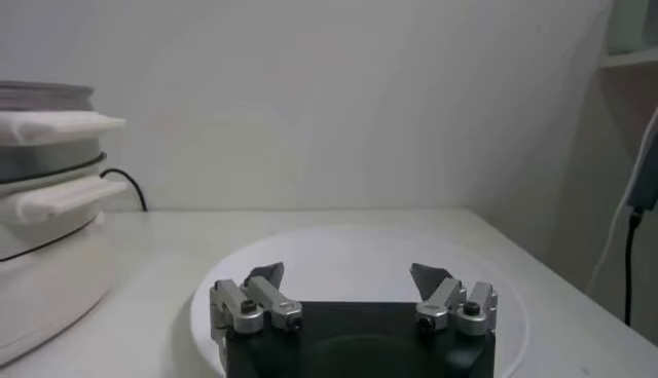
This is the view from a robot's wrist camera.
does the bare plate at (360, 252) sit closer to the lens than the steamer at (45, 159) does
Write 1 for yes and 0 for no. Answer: 0
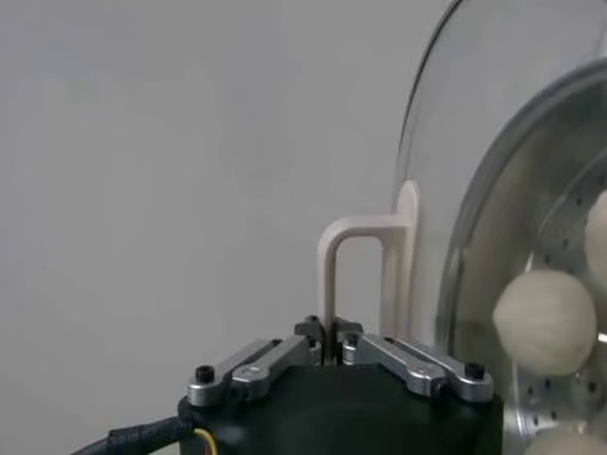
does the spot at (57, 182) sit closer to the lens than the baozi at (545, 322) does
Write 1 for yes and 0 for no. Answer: 0
